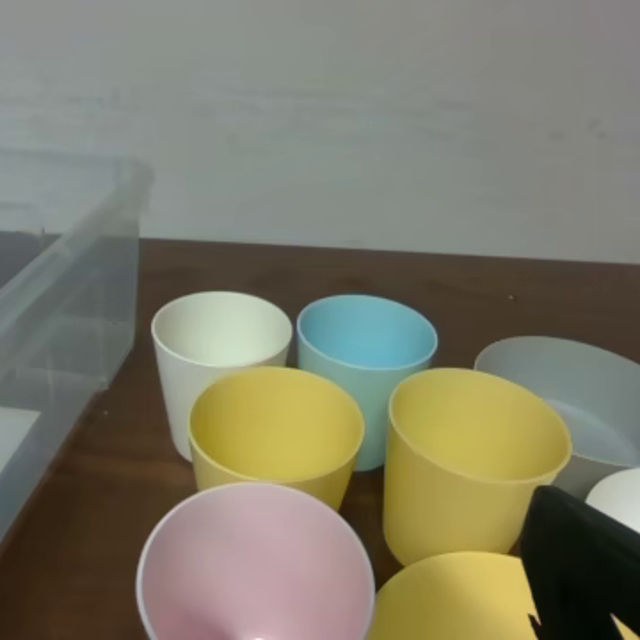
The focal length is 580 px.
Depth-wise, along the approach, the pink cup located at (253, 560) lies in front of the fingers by 0.096 meters.
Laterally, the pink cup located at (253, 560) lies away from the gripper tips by 0.005 meters right.
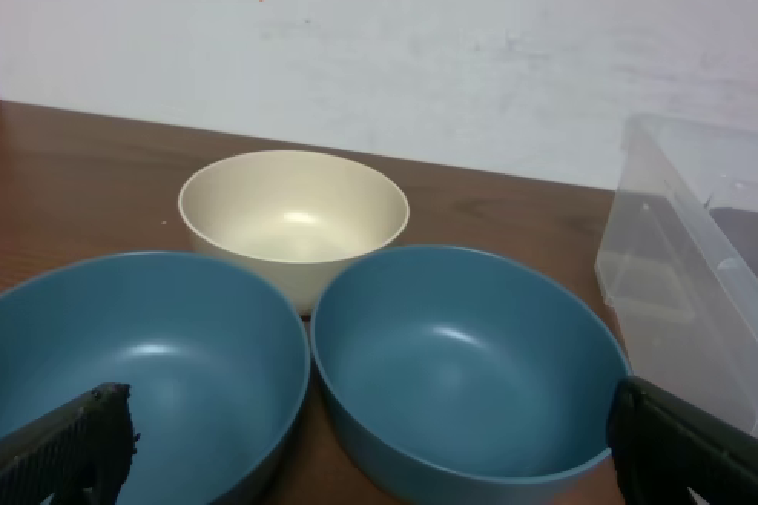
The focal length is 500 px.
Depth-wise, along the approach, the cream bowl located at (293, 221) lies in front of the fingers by 0.337 meters.
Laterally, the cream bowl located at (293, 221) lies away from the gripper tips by 0.061 meters left.
